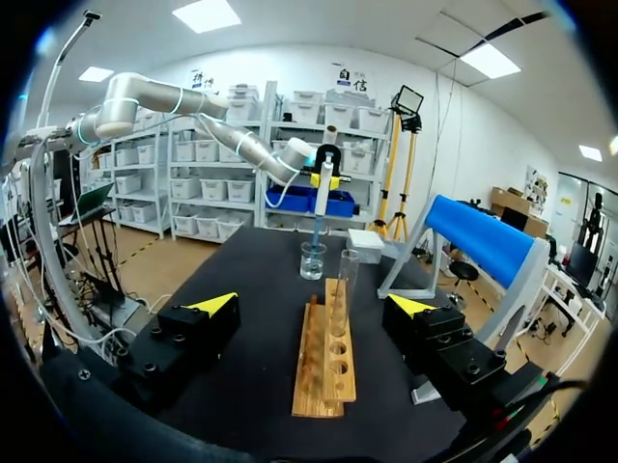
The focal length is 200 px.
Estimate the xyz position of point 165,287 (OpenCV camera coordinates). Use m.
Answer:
(-1.257, 0.529, 1.342)

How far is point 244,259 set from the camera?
56.6 centimetres

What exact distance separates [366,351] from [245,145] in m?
0.714

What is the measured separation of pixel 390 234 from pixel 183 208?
106.57 inches

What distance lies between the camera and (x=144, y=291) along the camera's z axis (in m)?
1.209

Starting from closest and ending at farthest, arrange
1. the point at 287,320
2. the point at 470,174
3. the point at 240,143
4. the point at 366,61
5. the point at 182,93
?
1. the point at 287,320
2. the point at 182,93
3. the point at 240,143
4. the point at 366,61
5. the point at 470,174

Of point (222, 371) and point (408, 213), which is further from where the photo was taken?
point (408, 213)

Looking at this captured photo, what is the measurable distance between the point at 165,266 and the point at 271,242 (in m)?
1.643

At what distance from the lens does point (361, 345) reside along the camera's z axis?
31.6 cm

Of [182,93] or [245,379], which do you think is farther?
[182,93]

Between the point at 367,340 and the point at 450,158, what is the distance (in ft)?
9.265

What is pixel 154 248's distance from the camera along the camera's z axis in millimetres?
1877

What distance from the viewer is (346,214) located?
1928 mm

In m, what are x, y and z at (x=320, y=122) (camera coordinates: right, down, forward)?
(0.071, -1.080, 1.925)

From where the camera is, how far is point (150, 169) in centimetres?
231.8

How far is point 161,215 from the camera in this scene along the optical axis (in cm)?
212.9

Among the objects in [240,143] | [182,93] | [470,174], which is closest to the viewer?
[182,93]

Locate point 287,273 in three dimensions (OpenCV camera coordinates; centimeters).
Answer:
(-6.9, 12.7, 53.1)

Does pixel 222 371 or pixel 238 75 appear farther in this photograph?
pixel 238 75

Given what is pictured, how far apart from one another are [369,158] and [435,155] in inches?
46.36

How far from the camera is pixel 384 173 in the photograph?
1802 mm

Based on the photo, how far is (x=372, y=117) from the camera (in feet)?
5.438

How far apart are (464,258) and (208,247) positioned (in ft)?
10.190
